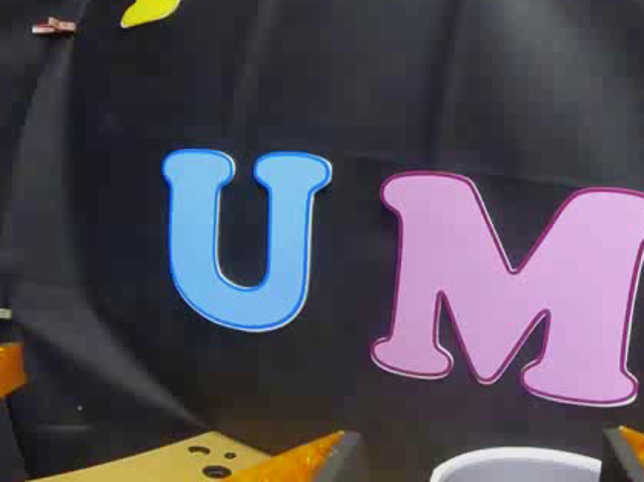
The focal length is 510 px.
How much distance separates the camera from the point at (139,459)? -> 81.9 cm
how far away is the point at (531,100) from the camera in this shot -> 52.0 cm
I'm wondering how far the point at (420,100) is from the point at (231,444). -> 81.8 cm
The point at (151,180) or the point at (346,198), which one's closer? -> the point at (346,198)
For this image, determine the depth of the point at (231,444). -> 93.2 cm
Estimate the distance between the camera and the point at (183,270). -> 86.5 cm
